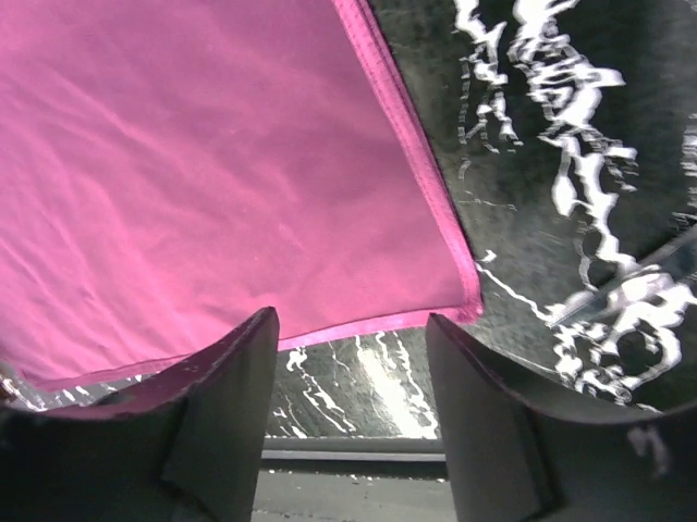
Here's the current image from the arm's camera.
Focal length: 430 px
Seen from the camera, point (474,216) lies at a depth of 17.9 centimeters.
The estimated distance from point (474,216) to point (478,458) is 10.9 centimeters.
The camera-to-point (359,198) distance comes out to 19.3 centimeters.
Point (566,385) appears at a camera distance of 21.1 centimeters.
